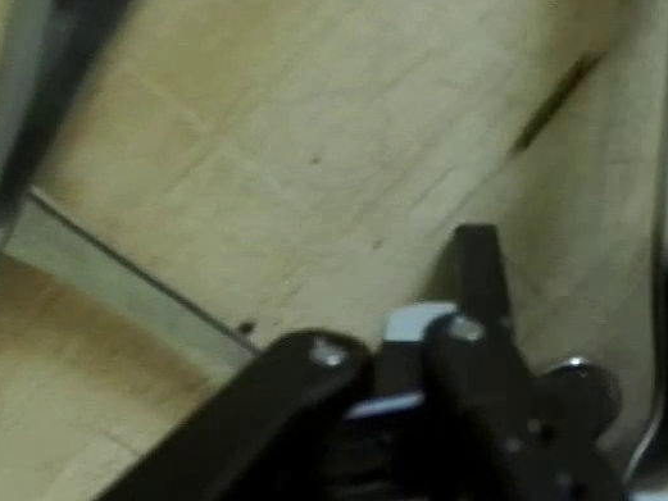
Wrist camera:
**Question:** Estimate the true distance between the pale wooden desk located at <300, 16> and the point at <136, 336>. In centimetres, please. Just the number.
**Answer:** 6

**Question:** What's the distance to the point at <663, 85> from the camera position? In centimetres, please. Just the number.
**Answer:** 16

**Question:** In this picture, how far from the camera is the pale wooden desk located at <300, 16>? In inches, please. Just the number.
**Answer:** 6

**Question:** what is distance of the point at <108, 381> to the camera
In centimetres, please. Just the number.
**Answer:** 16

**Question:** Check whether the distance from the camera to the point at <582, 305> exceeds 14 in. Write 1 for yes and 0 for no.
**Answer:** 0

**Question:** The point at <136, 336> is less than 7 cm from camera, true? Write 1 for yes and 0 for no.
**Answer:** 0

